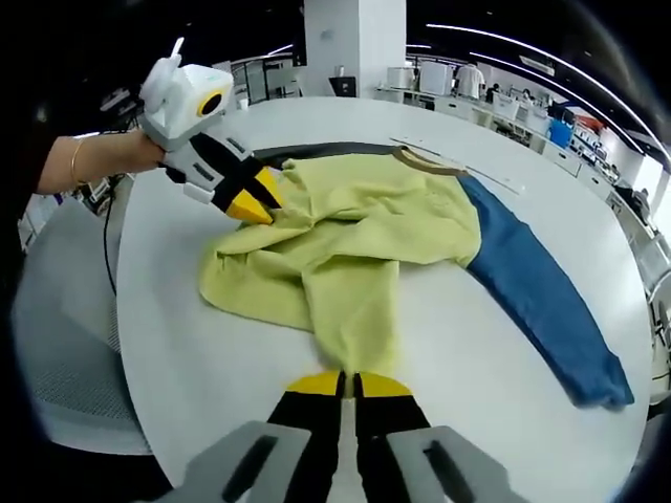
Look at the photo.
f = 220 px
The distance from the camera to the spot at column 387, row 334 is 0.13 meters.
Weighing the spot at column 393, row 173 against the spot at column 423, row 206 for camera distance, the nearer is the spot at column 423, row 206.
From the viewpoint of this photo, the spot at column 393, row 150 is 0.35 meters away.
From the lens, the spot at column 455, row 289 is about 0.17 meters away.
Of the spot at column 360, row 258 and the spot at column 475, row 423, the one nearer the lens is the spot at column 475, row 423.
The 3D distance between the spot at column 393, row 173 and the spot at column 393, row 150 comes to 0.10 meters.
